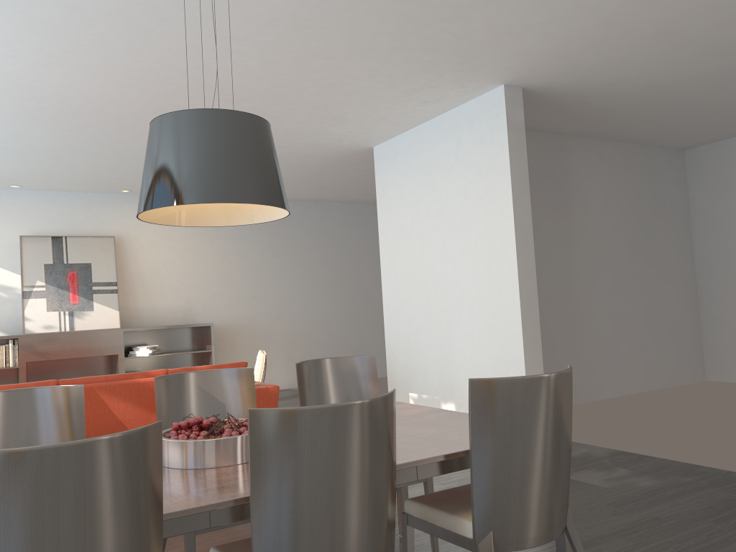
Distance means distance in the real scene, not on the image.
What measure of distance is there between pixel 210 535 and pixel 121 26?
10.5 feet

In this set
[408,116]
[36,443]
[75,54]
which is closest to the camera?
[36,443]

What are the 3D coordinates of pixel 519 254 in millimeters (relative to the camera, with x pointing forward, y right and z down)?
(5601, 1329, -144)

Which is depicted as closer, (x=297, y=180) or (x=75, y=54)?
(x=75, y=54)

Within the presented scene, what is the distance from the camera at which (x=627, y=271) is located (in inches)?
312

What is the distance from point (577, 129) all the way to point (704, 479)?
4.39m

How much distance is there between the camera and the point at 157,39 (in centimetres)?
437

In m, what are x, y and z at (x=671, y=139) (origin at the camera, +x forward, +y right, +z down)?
(8.08, 3.85, -1.66)

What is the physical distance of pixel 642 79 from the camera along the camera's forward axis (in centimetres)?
577

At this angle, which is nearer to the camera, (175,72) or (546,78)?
(175,72)

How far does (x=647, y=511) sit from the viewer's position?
3555 mm

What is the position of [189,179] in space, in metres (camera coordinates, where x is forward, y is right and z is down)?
(2.17, -0.61, -0.31)

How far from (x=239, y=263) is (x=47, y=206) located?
2.88m

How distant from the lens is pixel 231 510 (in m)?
1.78

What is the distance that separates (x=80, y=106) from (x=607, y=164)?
597 cm

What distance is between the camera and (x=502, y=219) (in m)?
5.72

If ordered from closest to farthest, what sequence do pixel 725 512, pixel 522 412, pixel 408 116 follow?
1. pixel 522 412
2. pixel 725 512
3. pixel 408 116

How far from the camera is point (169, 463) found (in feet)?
7.19

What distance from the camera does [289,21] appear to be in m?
4.22

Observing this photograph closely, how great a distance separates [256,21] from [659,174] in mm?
6259

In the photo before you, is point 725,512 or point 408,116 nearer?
point 725,512

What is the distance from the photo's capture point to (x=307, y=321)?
1080 cm

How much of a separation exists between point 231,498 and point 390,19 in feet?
11.3
